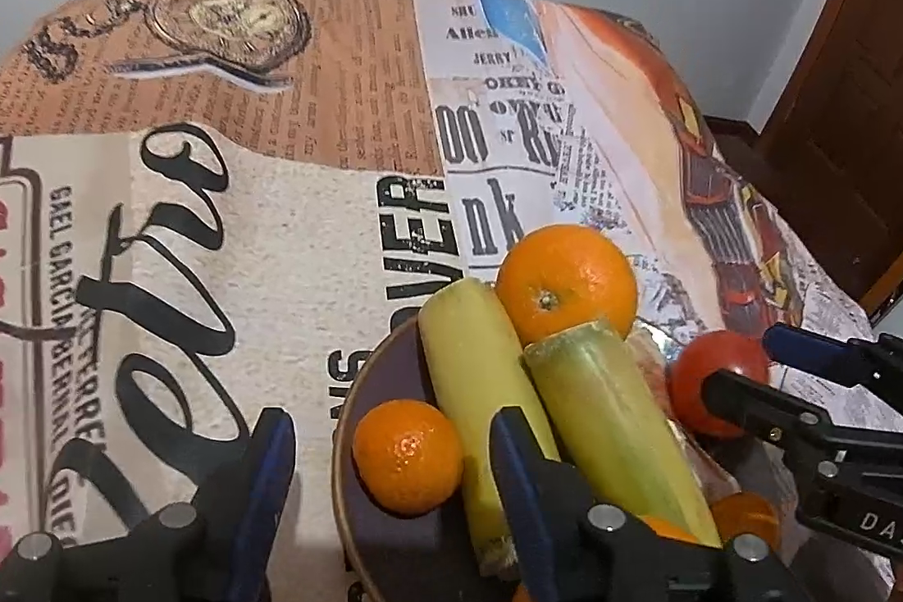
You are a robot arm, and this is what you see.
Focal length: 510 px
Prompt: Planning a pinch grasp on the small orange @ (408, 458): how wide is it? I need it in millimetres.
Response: 33 millimetres, roughly.

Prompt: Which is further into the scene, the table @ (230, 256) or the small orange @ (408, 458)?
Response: The farther one is the table.

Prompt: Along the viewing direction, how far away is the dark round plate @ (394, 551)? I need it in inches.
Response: It's roughly 5.5 inches from the lens.

